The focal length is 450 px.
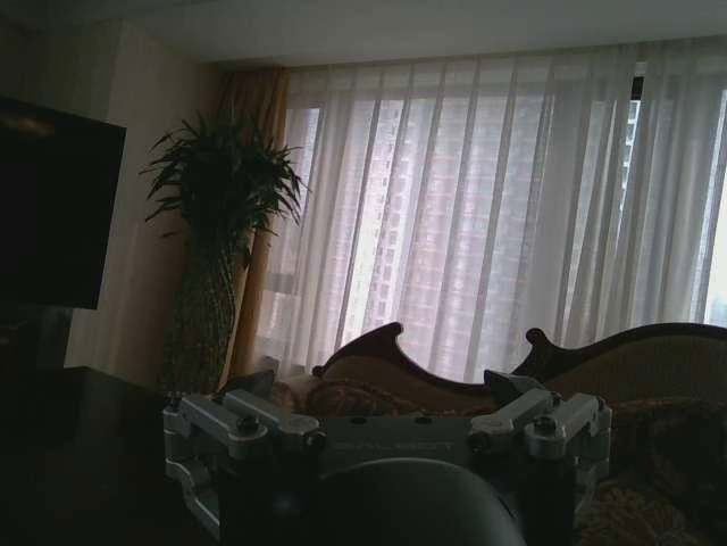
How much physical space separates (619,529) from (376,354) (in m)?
1.020

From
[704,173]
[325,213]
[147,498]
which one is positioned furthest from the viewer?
[325,213]

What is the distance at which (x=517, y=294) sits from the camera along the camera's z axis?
87.39 inches

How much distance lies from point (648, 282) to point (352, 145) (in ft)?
5.663

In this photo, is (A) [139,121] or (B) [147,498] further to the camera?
(A) [139,121]

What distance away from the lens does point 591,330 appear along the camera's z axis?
6.819ft

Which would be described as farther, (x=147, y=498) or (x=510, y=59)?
(x=510, y=59)

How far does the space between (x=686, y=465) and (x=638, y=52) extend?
1870 mm

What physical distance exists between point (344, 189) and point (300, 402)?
1444mm

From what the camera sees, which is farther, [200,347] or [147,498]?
[200,347]

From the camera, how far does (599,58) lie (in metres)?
2.142

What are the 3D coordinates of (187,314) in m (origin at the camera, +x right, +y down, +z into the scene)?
(-0.815, 0.183, 2.129)

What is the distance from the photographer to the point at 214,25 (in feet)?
7.643

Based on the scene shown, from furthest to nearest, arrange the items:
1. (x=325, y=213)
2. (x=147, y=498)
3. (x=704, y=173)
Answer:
(x=325, y=213)
(x=704, y=173)
(x=147, y=498)

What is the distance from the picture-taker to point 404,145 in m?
2.541

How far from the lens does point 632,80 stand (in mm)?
2093

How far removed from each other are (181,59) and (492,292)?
2.313 metres

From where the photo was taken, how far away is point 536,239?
2.205m

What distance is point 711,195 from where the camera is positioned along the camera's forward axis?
6.349ft

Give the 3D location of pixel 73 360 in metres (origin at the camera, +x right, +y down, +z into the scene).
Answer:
(-1.535, 0.451, 2.376)

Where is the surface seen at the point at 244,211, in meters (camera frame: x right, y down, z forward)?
(-0.534, -0.308, 2.097)

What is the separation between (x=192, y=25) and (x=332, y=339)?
1.893 meters

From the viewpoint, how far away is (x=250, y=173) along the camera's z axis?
199.4 centimetres
